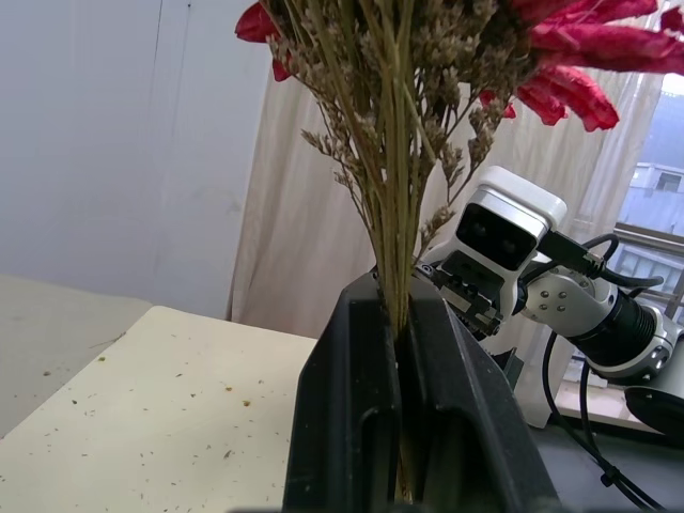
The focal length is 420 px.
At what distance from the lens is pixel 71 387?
0.431 metres

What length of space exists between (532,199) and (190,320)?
53.1 centimetres

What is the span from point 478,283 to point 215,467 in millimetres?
280

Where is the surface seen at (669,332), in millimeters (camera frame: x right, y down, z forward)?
(254, 58, 323)

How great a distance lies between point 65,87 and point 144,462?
824 mm

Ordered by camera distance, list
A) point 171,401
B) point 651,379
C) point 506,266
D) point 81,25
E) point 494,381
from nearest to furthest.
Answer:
point 494,381, point 506,266, point 651,379, point 171,401, point 81,25

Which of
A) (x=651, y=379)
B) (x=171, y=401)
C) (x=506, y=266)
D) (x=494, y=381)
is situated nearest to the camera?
(x=494, y=381)

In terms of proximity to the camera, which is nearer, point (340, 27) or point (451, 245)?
point (340, 27)

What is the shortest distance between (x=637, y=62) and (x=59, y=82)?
3.389 ft

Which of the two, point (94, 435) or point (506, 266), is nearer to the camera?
point (506, 266)

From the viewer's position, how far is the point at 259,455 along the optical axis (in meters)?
0.394

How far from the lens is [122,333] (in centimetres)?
55.2

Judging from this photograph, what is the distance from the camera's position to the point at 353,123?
0.077m

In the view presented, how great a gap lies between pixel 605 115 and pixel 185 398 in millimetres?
461

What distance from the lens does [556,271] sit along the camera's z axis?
12.23 inches

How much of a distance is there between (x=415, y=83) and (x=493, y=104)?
0.074 feet

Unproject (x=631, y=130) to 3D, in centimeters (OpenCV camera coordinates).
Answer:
(94.0, -41.7, 135.4)

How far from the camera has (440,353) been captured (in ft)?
0.218

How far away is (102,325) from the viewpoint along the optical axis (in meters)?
0.561

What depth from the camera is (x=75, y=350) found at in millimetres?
493

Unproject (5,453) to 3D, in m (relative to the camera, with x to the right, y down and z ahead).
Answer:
(-0.272, 0.158, 0.336)

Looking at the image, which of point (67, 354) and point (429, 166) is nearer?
point (429, 166)

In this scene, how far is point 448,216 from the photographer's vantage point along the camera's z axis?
11.1 centimetres
